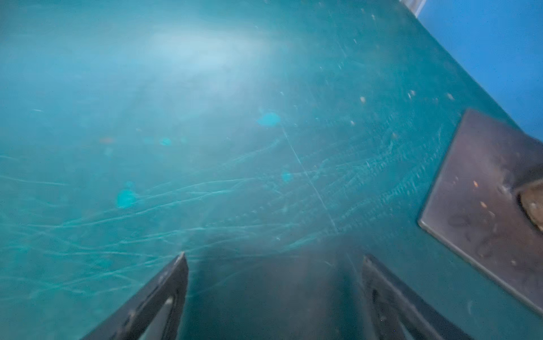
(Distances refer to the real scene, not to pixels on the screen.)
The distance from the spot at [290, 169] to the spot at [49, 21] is 13.5in.
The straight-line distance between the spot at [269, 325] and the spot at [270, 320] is 0.1in.
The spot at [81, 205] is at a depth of 4.8in.
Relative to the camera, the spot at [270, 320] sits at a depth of 3.9in.
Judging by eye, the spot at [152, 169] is 5.5in from the camera.
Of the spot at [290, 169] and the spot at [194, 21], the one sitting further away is the spot at [194, 21].
